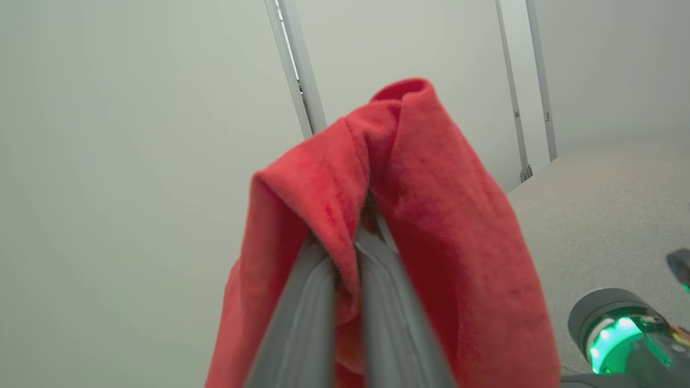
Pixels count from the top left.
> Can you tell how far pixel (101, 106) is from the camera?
The scene depth at pixel (101, 106) is 52.5 cm.
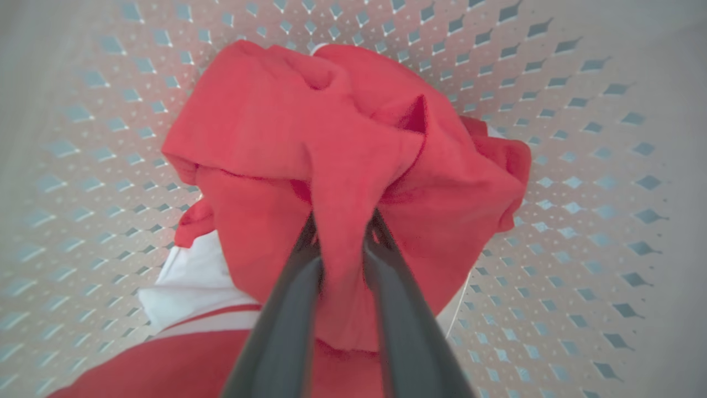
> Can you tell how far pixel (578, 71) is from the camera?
The scene depth at pixel (578, 71) is 9.9 cm.
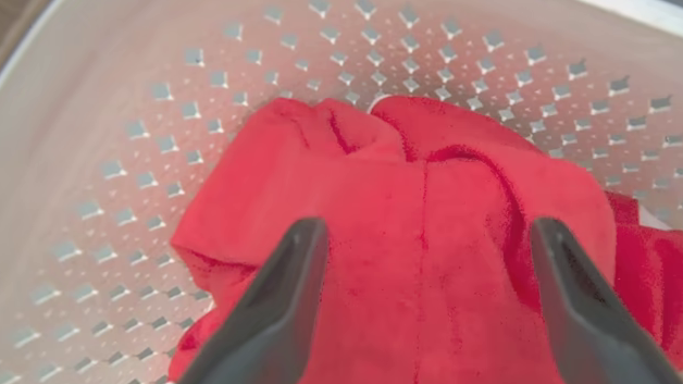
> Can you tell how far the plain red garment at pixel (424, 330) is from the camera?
The scene depth at the plain red garment at pixel (424, 330) is 13.1 cm.
